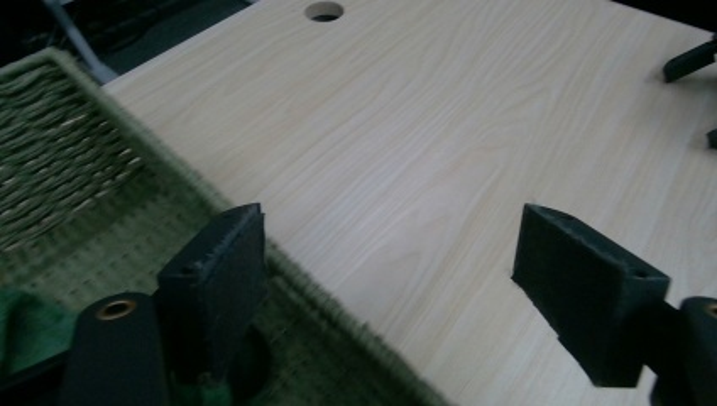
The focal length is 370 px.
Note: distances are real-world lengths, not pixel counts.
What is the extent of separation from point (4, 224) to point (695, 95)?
24.09 inches

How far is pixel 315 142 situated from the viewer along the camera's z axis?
33.5cm

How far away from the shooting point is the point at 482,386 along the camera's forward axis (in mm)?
224

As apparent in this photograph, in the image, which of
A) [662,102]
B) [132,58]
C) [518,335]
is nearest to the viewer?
[518,335]

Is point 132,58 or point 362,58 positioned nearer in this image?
point 362,58

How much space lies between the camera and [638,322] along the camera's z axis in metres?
0.07

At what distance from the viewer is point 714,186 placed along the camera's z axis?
30.6 cm

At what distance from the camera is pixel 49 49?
0.22m

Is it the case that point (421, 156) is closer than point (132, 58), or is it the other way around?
point (421, 156)

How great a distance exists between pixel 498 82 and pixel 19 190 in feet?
1.37

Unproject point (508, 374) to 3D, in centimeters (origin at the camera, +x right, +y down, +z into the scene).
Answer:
(9.3, 10.7, 22.7)

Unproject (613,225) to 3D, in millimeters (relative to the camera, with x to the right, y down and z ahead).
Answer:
(199, 18, 285)

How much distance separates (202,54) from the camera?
0.41 metres

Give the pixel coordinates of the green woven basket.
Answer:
[75, 161]

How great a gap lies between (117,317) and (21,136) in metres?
0.25

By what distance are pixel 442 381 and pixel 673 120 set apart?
0.34 m

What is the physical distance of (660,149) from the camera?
1.082ft

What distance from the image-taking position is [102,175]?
28.3 cm
